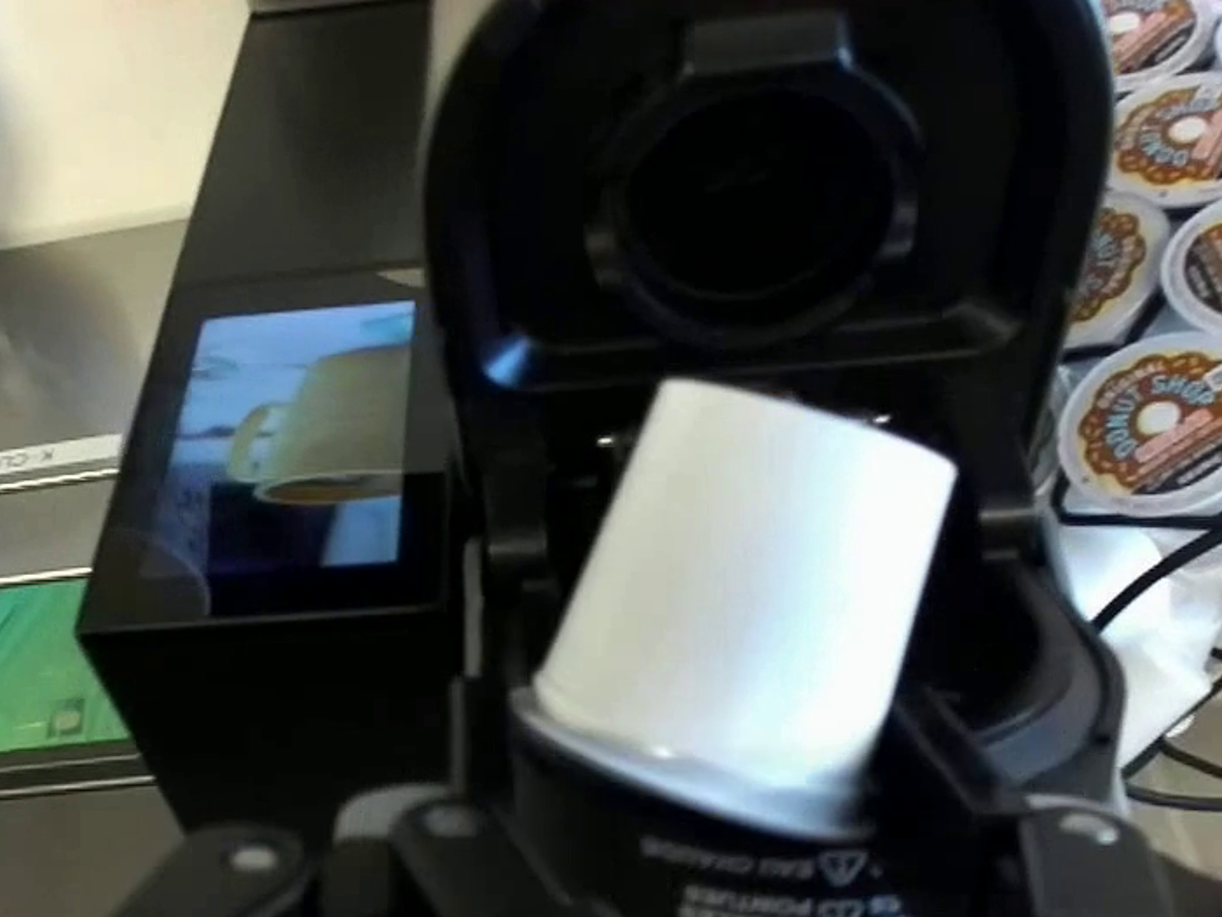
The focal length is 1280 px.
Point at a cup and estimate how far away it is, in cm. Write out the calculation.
Location: (718, 675)
Opposite edges: (679, 801), (795, 404)
Apparent span = √((795 - 679)² + (801 - 404)²) = 414 px
Actual span ≈ 4.8 cm
Depth = focal length · actual span / apparent span = 1280 · 4.8 / 414 = 14.8 cm
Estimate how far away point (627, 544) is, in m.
0.16
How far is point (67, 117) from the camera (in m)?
0.53
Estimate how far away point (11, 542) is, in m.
0.44
